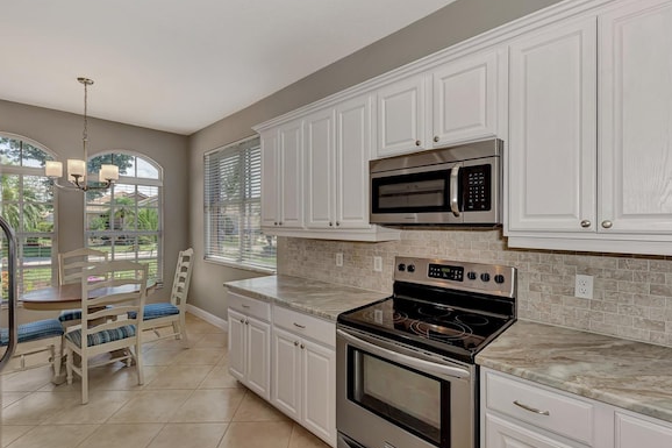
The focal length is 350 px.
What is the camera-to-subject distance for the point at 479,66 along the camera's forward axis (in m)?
1.70

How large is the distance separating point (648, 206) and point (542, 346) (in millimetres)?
681

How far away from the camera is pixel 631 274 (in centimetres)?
152

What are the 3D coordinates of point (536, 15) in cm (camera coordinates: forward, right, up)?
(149, 87, 91)

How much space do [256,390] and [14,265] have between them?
1.75m

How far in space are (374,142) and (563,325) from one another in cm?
142

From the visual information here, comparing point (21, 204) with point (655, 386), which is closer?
point (655, 386)

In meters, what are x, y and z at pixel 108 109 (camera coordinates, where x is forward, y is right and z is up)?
(4.26, -2.73, 1.37)

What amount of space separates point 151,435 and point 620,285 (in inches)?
114

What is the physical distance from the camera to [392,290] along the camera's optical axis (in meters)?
2.46

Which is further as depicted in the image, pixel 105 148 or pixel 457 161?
pixel 105 148

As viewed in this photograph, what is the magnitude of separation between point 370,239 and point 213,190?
3.37 m

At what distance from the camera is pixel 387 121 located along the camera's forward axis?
2120 millimetres

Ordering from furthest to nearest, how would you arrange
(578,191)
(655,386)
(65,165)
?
(65,165), (578,191), (655,386)

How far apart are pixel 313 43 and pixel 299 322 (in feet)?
6.77

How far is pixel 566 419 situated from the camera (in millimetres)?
1202

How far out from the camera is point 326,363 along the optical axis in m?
2.11

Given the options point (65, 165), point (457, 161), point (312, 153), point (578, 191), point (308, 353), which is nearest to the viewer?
point (578, 191)

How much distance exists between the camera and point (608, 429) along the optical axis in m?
1.13

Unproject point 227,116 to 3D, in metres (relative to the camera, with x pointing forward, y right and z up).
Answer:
(4.60, -1.42, 1.40)

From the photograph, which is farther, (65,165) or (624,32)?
(65,165)

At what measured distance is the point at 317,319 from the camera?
2149 mm

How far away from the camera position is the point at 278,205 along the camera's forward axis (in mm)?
2973
